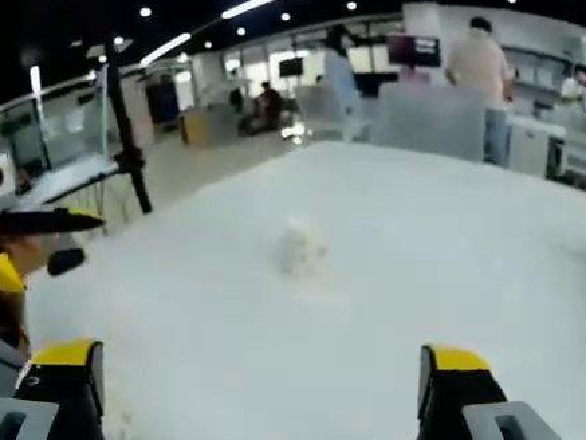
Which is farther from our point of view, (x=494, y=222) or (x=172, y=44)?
(x=172, y=44)

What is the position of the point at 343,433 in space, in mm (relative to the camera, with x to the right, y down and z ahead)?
(51, 184, 194)

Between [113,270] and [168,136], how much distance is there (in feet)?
18.02

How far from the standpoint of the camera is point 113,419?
0.632ft

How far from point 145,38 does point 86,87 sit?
1625 mm

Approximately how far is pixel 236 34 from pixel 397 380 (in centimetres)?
633.6

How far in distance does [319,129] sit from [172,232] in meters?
1.85

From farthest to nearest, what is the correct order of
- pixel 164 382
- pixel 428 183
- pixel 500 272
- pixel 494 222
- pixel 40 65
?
pixel 40 65
pixel 428 183
pixel 494 222
pixel 500 272
pixel 164 382

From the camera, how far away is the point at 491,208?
0.54 meters

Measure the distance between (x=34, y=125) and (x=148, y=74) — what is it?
269.7cm

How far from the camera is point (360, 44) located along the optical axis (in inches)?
188.04

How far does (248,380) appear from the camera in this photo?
25.4 centimetres

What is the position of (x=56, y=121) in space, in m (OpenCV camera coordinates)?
(-4.706, -2.064, 4.042)

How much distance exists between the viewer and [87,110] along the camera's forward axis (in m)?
4.40

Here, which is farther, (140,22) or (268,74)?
(268,74)

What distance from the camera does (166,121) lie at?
5.12m

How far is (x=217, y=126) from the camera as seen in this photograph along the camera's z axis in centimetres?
484.0

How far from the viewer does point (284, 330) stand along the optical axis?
314 mm

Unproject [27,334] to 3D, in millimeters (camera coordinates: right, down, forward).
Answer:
(-416, 187, 276)

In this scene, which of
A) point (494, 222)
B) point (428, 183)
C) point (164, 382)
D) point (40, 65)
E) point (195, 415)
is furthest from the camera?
point (40, 65)

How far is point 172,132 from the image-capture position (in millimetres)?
5199

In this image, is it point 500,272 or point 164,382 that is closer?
point 164,382

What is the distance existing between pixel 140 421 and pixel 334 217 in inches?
18.60
